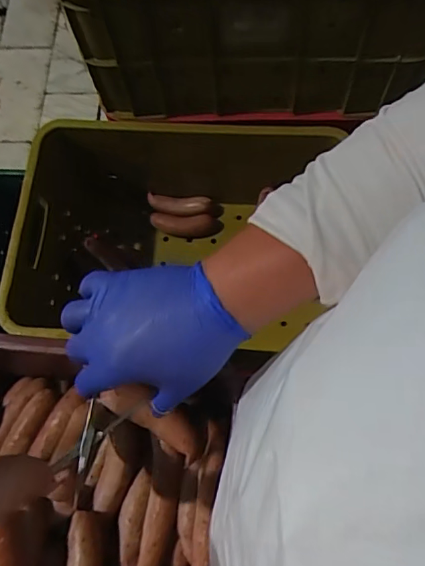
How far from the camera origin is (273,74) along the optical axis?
716 millimetres

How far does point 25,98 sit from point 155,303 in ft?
5.426

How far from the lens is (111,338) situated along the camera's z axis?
373 millimetres

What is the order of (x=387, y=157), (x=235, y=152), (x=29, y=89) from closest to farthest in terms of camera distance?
(x=387, y=157), (x=235, y=152), (x=29, y=89)

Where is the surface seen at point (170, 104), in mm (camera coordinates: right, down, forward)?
(-65, -279, 783)

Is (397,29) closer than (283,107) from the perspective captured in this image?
Yes

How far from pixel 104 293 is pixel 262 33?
1.482 ft

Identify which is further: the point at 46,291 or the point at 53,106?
the point at 53,106

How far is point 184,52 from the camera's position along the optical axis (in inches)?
26.91

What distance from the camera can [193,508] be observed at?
0.504 m

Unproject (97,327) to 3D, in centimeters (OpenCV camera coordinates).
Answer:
(-8.7, 3.4, 38.2)

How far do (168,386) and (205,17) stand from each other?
18.88 inches

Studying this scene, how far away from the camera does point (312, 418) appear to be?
0.837 ft

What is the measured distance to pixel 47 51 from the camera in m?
1.831

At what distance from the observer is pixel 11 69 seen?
1772mm

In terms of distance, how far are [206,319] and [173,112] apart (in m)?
0.542

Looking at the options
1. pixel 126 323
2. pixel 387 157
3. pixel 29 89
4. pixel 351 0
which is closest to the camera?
pixel 387 157

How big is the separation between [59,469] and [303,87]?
0.610 metres

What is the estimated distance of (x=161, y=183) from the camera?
0.949 metres

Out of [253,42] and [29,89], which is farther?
[29,89]

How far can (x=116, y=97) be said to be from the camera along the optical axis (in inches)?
30.61

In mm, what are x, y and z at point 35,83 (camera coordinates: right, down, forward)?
(-615, -696, 1753)

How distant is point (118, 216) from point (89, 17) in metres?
0.408
